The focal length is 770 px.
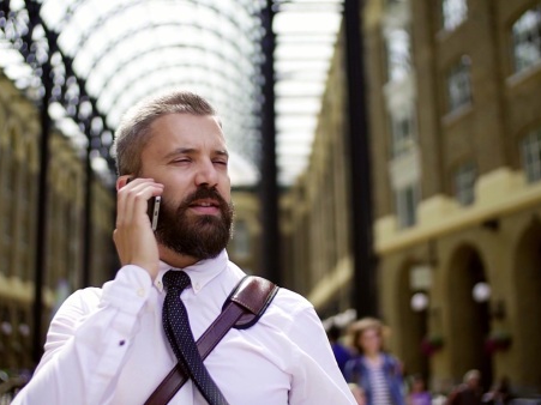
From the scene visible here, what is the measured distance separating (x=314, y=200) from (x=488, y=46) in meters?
31.0

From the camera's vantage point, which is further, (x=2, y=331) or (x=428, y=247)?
(x=2, y=331)

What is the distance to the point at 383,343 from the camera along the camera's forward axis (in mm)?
7655

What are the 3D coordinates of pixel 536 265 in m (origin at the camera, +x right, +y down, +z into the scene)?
(6.95, 1.65, 20.31)

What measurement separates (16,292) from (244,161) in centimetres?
1625

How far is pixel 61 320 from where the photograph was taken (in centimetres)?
168

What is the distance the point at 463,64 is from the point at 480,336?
8328 mm

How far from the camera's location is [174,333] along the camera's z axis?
152cm

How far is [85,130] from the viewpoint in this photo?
25308 mm

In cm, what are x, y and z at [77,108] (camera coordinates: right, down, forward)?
(-596, -291, 2352)

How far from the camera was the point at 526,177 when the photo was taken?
794 inches

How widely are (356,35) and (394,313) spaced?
697 inches

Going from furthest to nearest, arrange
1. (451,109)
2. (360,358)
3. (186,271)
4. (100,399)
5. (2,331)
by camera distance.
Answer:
1. (2,331)
2. (451,109)
3. (360,358)
4. (186,271)
5. (100,399)

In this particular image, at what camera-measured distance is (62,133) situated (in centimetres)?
3839

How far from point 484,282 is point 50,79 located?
565 inches

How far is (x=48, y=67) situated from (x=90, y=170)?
8963mm

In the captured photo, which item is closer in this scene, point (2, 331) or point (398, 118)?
point (398, 118)

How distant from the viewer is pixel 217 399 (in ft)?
4.80

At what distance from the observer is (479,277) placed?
24.8m

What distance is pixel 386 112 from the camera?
29023 millimetres

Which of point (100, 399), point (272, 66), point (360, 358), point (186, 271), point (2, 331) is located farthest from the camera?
point (2, 331)

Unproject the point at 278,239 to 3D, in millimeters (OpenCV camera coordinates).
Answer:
(179, 788, 16562)

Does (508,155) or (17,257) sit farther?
(17,257)
